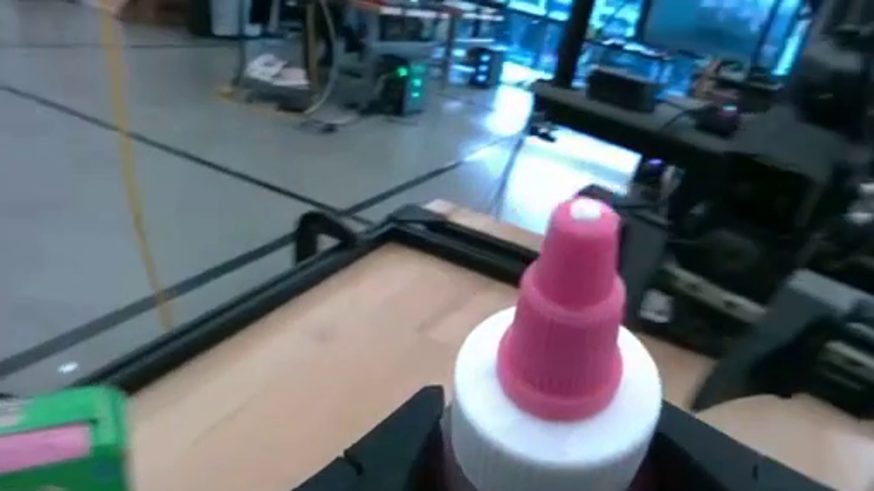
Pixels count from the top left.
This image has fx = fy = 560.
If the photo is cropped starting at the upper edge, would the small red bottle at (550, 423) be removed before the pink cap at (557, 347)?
no
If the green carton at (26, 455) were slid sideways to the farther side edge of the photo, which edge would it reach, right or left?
right
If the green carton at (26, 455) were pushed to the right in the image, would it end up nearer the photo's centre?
yes
